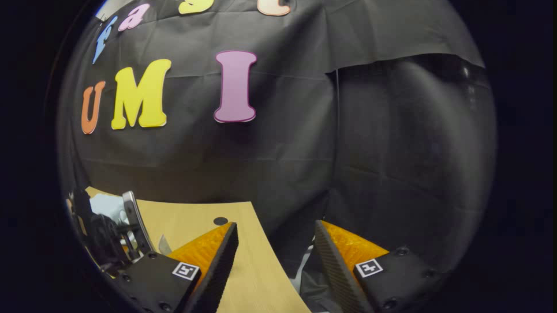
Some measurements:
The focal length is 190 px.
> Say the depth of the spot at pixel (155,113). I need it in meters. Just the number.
0.639
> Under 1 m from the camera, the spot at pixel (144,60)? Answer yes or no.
yes
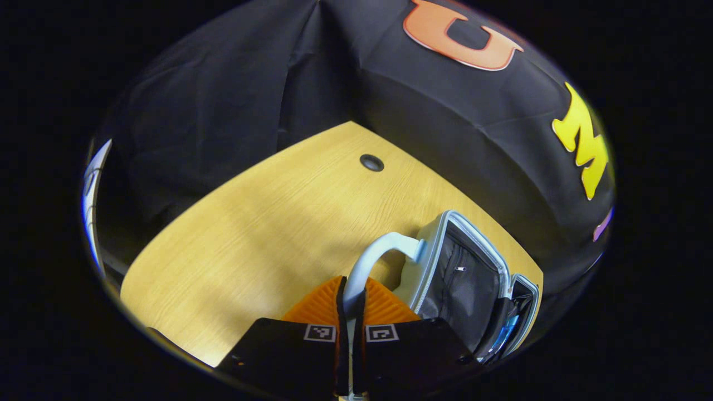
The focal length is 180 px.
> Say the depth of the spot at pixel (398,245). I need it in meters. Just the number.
0.157
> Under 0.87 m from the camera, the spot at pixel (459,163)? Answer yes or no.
yes
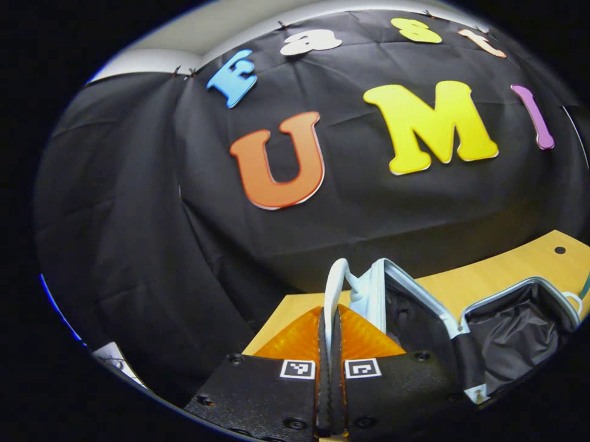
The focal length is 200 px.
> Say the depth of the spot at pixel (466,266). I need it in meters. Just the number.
0.375
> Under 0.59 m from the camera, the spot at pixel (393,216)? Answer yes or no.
yes
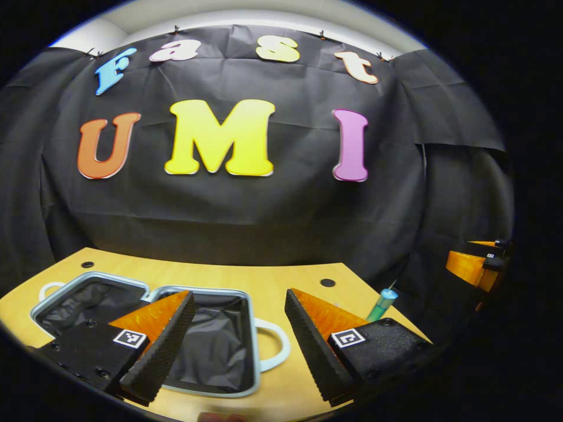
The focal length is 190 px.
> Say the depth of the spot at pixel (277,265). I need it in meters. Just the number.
0.609
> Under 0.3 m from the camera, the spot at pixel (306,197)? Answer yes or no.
no
